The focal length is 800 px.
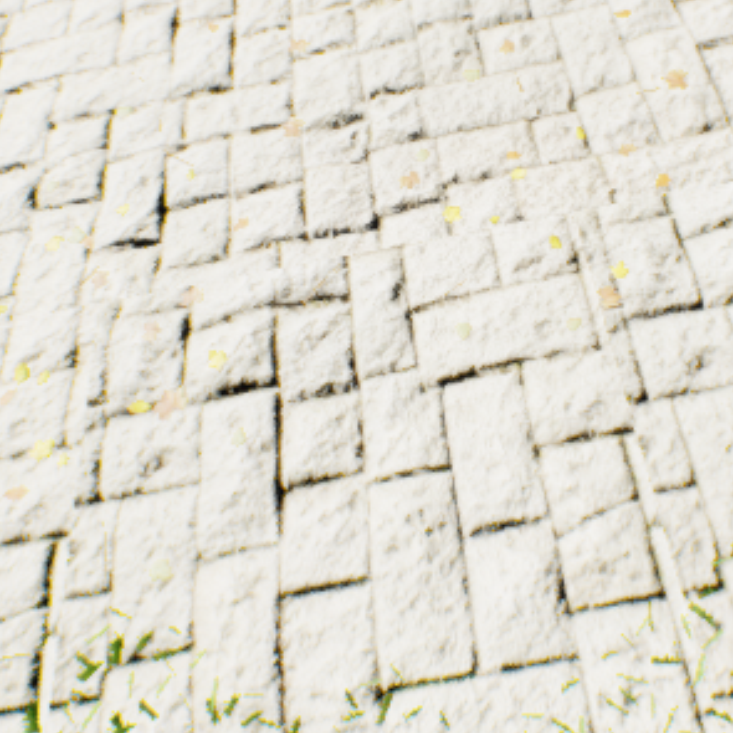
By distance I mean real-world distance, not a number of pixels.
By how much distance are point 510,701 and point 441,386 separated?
1263mm

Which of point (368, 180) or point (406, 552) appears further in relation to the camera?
point (368, 180)

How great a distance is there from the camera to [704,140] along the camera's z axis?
12.8 feet

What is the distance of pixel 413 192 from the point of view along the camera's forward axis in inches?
164

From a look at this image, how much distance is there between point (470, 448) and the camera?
141 inches

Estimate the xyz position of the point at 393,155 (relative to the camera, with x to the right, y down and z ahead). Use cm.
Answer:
(16, -119, 430)

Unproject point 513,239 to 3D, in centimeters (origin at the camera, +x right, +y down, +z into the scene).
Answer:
(75, -65, 392)

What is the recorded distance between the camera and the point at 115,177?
15.3 ft

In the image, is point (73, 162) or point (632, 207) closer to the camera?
point (632, 207)

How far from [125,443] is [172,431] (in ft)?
0.74

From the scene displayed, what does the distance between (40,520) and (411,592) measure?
1.71 metres

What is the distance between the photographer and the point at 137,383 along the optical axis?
4.07 metres

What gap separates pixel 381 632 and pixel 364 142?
2.49 m

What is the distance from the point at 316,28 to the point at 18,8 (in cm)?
227

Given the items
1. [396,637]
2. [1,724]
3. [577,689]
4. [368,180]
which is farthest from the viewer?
[368,180]

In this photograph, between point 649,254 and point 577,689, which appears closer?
point 577,689

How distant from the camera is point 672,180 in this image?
12.6 ft

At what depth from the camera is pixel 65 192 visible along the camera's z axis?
469cm

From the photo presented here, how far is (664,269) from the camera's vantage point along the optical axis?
3.68 meters

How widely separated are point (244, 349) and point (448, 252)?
1.11 m

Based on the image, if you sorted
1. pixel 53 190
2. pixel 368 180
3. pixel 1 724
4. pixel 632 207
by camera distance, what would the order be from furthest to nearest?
1. pixel 53 190
2. pixel 368 180
3. pixel 632 207
4. pixel 1 724

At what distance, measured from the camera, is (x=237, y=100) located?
471 centimetres

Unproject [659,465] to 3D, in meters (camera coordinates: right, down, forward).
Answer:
(1.24, 0.40, 3.36)
